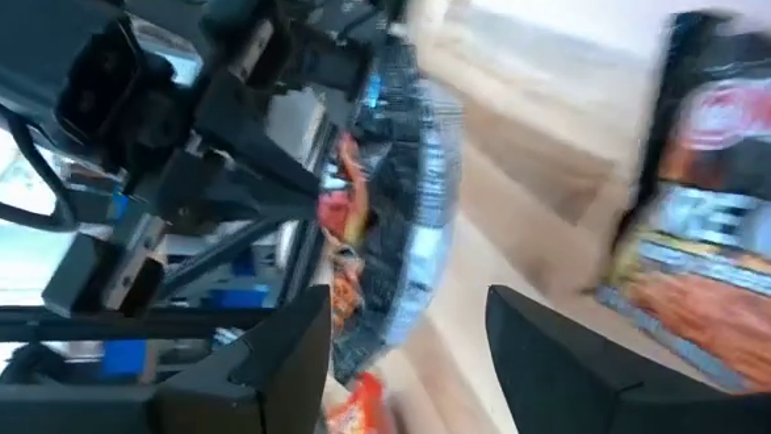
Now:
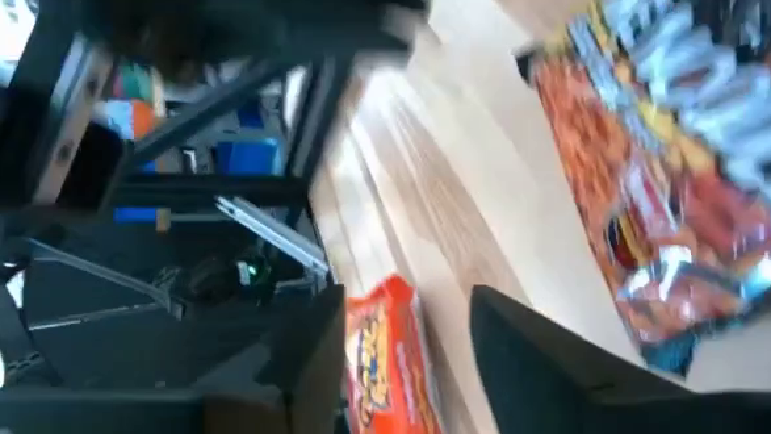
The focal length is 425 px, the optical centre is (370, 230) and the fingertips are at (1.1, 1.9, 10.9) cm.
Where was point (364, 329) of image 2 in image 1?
[344, 430]
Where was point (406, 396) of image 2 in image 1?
out of view
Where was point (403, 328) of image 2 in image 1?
[377, 417]
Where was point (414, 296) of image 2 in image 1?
[386, 393]
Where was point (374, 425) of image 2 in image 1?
out of view
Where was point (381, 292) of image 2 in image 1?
[358, 392]
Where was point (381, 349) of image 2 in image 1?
out of view
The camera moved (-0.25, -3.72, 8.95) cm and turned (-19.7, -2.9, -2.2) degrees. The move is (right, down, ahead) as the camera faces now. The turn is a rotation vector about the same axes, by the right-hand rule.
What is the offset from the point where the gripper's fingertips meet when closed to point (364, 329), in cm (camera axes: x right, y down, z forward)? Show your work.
Match in image 1: (344, 430)
Lens distortion: small
With the camera's turn undone = (344, 430) rotated by (19.7, 2.9, 2.2) degrees = (363, 270)
Disparity in y = 270 - 329 = -59 px
Pixels from centre = 270 - 230 = 40 px
Depth = (focal length · move down - pixels from centre · move ahead) / disparity = (425 · (-3.72) - 40 · 8.95) / (-59) = (-1581 - 358) / (-59) = -1939 / (-59) = 32.9 cm
Right of the camera = (x - centre x) · depth / focal length = (364 - 370) · 32.9 / 425 = -0.5 cm
Down from the camera = (y - centre y) · depth / focal length = (329 - 230) · 32.9 / 425 = 7.7 cm
Offset = (right, down, depth) - fingertips = (-0.5, 7.7, 32.9) - (1.1, 1.9, 10.9) = (-1.6, 5.8, 22.0) cm
Would the fingertips close on that exact spot? no
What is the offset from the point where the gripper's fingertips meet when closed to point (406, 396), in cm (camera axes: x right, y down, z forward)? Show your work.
Match in image 1: out of view, so can't triangulate
Depth ≈ 26.9 cm
Right of the camera = (x - centre x) · depth / focal length = (406 - 370) · 26.9 / 425 = 2.3 cm
Down from the camera = (y - centre y) · depth / focal length = (396 - 230) · 26.9 / 425 = 10.5 cm
Offset = (right, down, depth) - fingertips = (2.3, 10.5, 26.9) - (1.1, 1.9, 10.9) = (1.2, 8.6, 16.0) cm
Would the fingertips close on that exact spot? no
